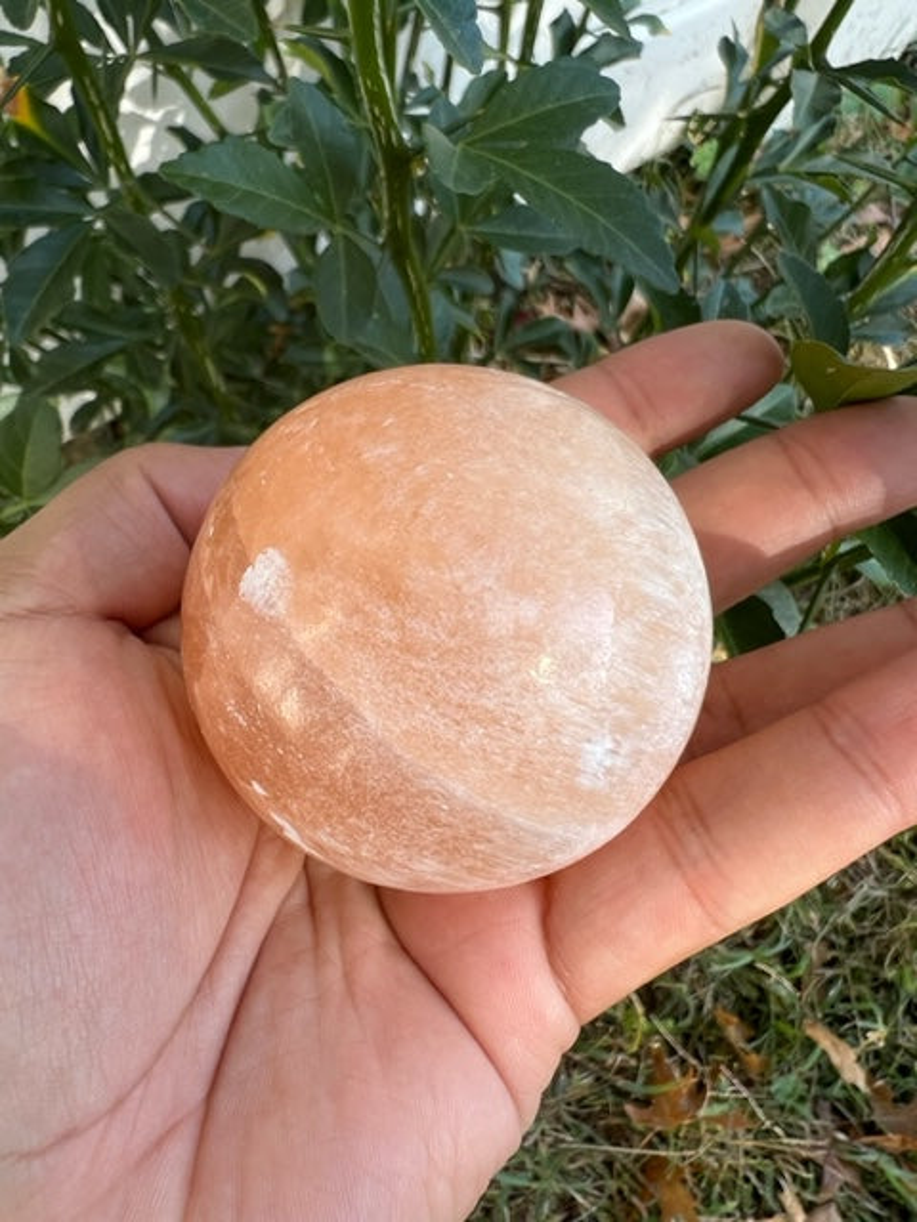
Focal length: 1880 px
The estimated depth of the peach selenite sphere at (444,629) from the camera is 21.9 cm.
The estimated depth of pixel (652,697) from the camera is 22.7 cm.
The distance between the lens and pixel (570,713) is 22.2 cm.
